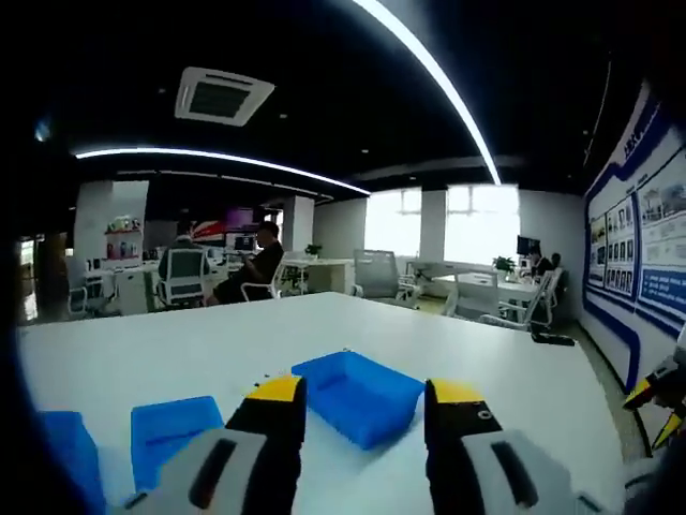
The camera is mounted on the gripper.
The surface at 306,234 vs the surface at 426,281: how much deeper into the scene is the first? A rough figure will do.
about 871 mm
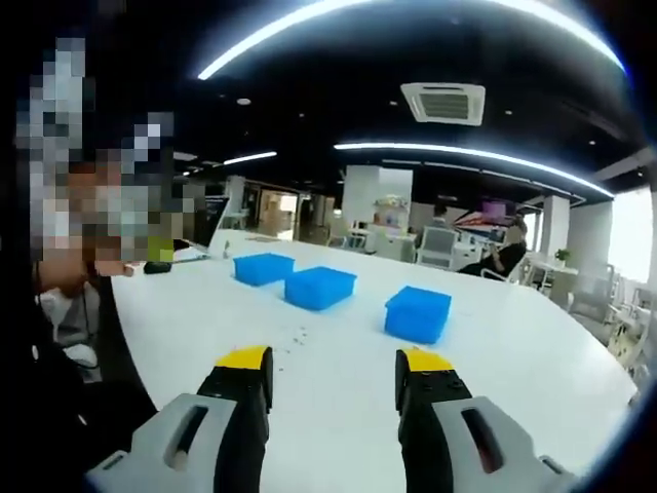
The surface at 303,213 vs the surface at 451,138: how much deeper into the scene is the first? A rough figure will do.
about 1761 mm
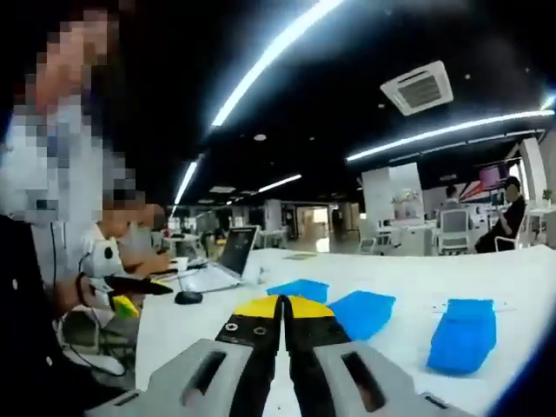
The surface at 201,229 vs the surface at 174,336: how much deeper into the scene is the first? A rough figure will do.
about 4688 mm
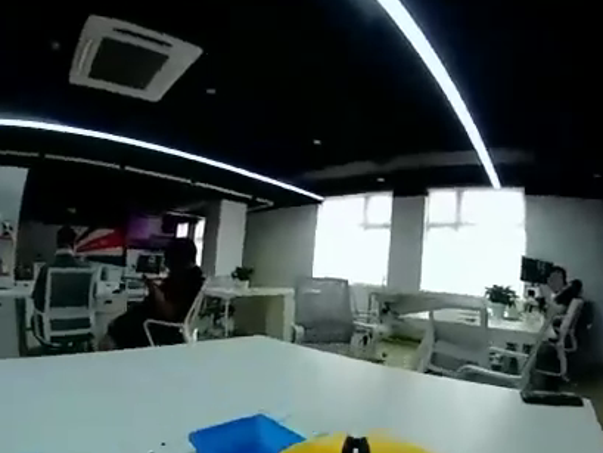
The surface at 286,201 vs the surface at 273,301: how much deeper into the scene is the first? A rough figure will do.
about 1455 mm
